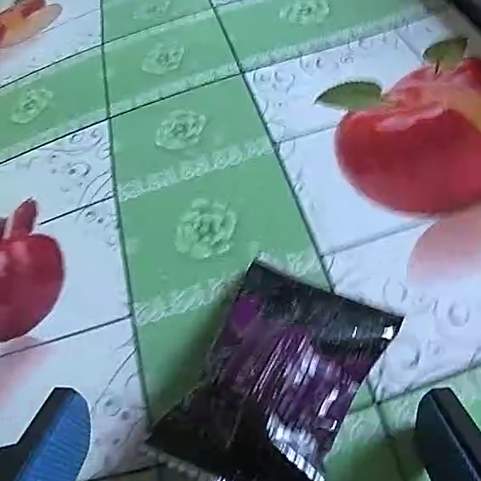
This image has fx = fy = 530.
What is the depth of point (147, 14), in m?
0.25
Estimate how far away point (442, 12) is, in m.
0.20
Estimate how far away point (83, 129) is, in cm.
20.7
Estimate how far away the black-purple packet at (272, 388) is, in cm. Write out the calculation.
True size ≈ 3.6 cm
Edge pixels: (206, 360), (344, 420)
Size in pixels = √((344 - 206)² + (420 - 360)²) = 150 px
Distance from the camera = focal length · true size / size in pixels = 530 · 3.6 / 150 = 12.7 cm
